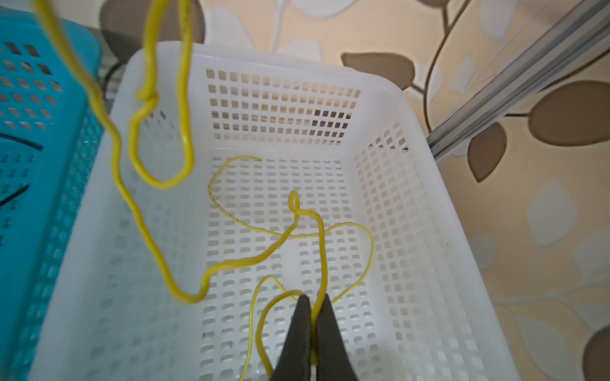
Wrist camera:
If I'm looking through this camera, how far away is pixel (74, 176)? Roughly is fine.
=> 14 centimeters
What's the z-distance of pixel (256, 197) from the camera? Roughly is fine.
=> 26 centimeters
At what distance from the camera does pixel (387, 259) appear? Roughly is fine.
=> 24 centimeters
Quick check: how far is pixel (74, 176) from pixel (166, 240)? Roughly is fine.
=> 7 centimeters
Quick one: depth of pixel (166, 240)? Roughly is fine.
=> 17 centimeters
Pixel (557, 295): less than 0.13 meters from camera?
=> no
